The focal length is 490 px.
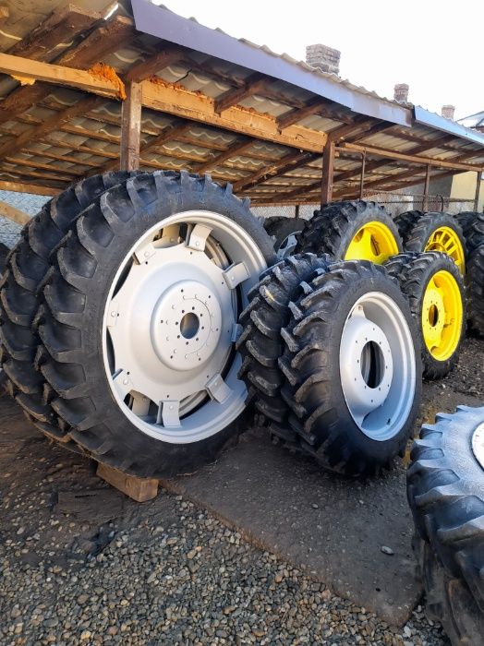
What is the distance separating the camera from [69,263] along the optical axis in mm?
2332

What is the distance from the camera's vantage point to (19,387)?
2.44 metres

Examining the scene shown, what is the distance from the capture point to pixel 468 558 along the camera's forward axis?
1648 mm

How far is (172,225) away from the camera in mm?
3104

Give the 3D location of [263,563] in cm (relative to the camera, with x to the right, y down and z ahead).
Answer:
(11, 117, 237)

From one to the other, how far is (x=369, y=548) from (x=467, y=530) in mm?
906

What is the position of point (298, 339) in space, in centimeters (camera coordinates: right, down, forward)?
(32, 9, 275)

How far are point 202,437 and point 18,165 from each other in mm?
4688

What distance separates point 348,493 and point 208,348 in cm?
122

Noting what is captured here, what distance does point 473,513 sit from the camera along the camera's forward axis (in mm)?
1759

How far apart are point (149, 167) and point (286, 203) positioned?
3.97 meters

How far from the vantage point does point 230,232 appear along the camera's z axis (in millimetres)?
3172

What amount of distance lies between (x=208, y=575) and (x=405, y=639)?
2.91ft

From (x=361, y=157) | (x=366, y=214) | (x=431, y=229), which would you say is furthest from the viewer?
(x=361, y=157)

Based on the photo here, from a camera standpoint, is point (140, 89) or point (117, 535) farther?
point (140, 89)

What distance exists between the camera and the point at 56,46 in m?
2.97

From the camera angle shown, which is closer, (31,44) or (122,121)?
(31,44)

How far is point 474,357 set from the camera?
5.92m

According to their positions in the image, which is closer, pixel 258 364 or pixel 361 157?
pixel 258 364

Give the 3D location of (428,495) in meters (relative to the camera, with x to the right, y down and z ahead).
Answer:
(0.72, 0.67, 1.89)

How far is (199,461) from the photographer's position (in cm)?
299

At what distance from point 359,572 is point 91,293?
1823mm

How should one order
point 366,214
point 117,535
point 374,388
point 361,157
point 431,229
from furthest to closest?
point 361,157 → point 431,229 → point 366,214 → point 374,388 → point 117,535
